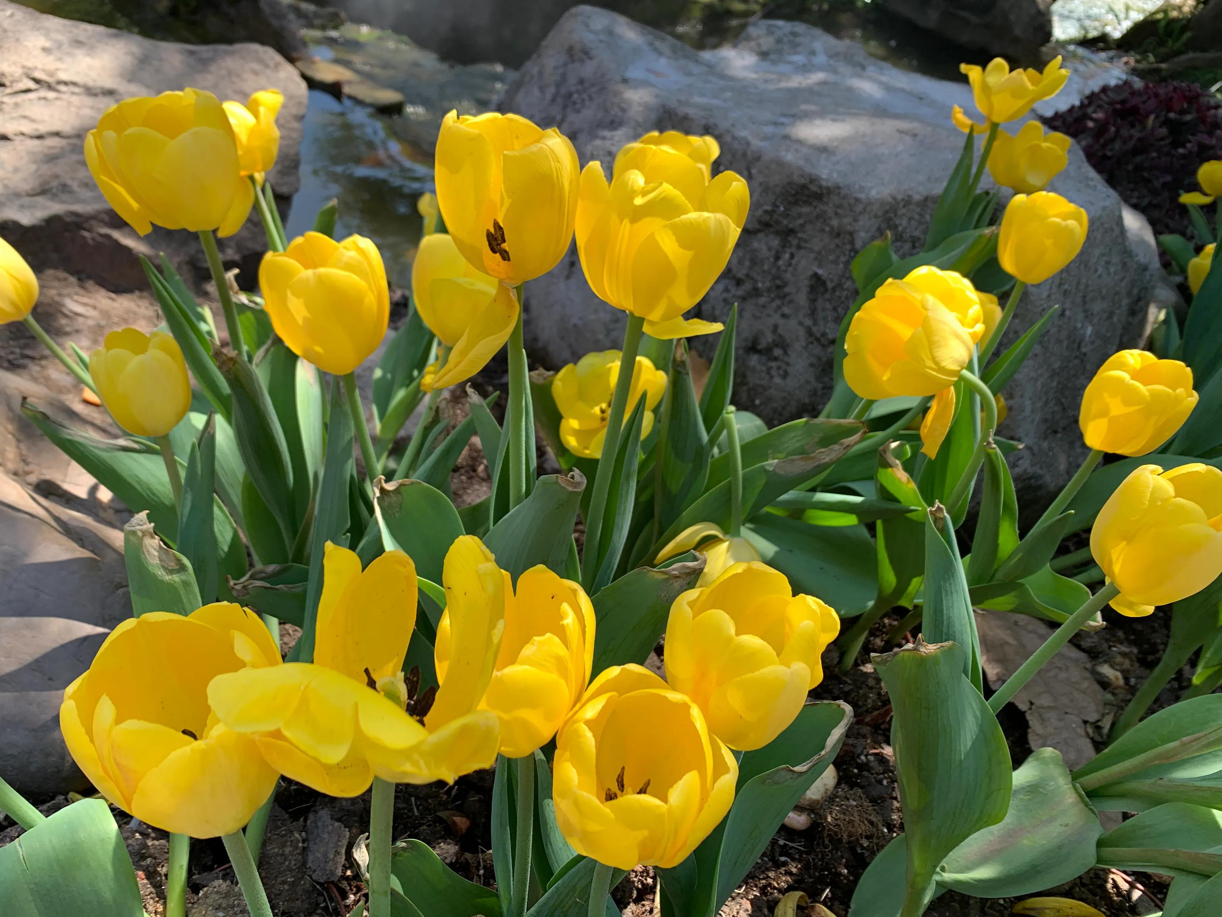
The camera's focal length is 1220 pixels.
For a two-finger grasp, how wide is the yellow tulip seen at (374, 699)? I need it in cm.
8.5 cm
For a two-finger grasp, how wide is the green stem seen at (610, 445)? I need it in cm.
0.8 cm
For a two-finger grasp, how wide is the tulip flower seen at (171, 721)? I need it in cm.
6.8 cm
